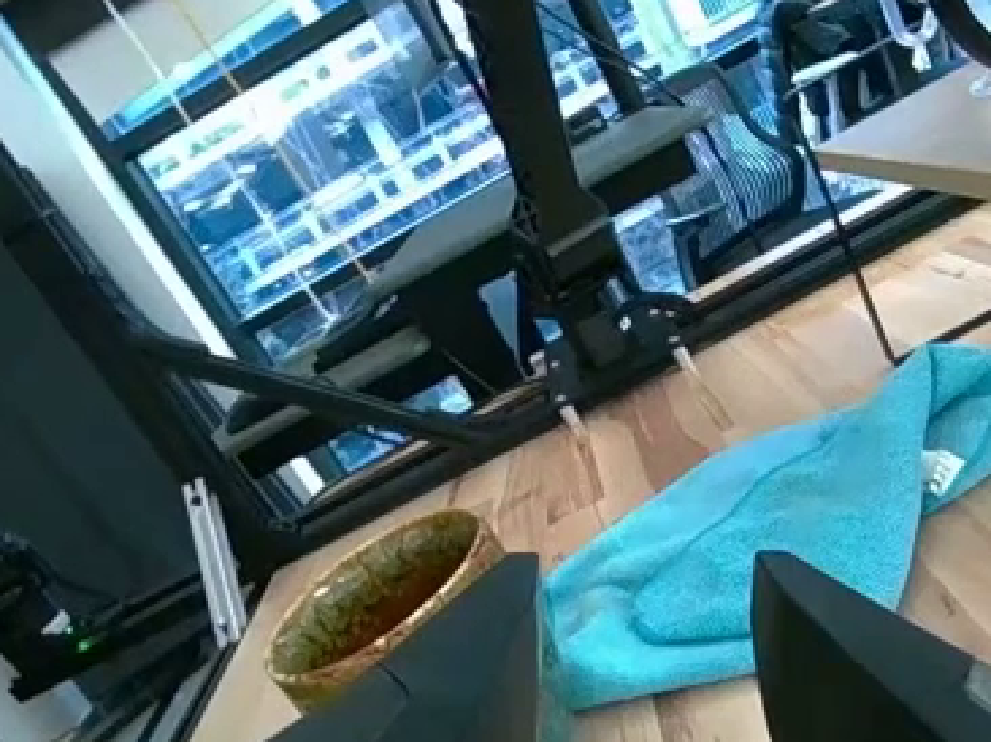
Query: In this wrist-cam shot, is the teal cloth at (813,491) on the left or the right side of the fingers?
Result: right
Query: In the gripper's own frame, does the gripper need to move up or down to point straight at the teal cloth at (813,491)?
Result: down
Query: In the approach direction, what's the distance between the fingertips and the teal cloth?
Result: 0.302 metres
